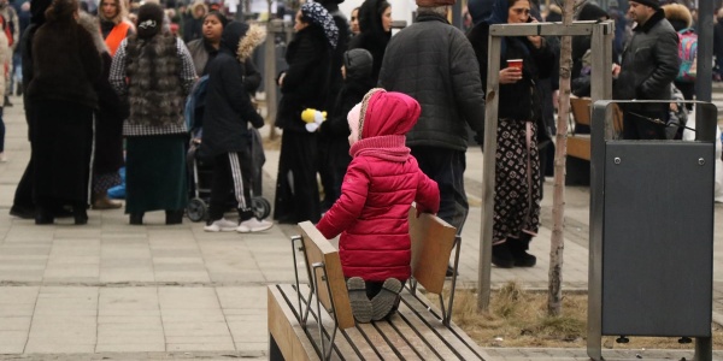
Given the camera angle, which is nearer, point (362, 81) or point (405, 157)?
point (405, 157)

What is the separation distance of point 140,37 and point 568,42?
522 centimetres

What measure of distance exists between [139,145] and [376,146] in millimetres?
6682

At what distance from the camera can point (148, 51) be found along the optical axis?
512 inches

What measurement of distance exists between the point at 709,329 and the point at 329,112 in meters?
6.64

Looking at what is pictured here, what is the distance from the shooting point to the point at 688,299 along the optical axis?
24.0 ft

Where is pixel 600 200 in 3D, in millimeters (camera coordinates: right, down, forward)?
(1026, 85, 7266)

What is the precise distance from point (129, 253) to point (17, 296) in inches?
81.8

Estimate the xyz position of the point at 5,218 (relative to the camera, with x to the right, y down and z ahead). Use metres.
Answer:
(-2.86, 0.30, 13.61)

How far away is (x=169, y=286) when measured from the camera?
10.2 meters

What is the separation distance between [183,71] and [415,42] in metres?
3.56

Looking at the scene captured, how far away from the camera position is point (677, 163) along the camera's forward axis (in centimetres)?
720

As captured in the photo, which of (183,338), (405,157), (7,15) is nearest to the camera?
(405,157)

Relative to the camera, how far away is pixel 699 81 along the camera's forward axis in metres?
10.3

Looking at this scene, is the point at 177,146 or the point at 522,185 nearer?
the point at 522,185

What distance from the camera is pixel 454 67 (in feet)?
32.6

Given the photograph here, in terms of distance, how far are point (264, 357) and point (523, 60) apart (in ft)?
11.1

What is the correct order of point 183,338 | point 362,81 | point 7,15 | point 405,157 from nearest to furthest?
point 405,157
point 183,338
point 362,81
point 7,15

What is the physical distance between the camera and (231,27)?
13.0m

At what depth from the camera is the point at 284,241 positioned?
1252 cm

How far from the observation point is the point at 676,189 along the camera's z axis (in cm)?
722

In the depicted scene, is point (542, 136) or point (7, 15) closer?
point (542, 136)

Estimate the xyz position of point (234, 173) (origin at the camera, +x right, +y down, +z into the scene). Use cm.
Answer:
(-97, -5, 1295)
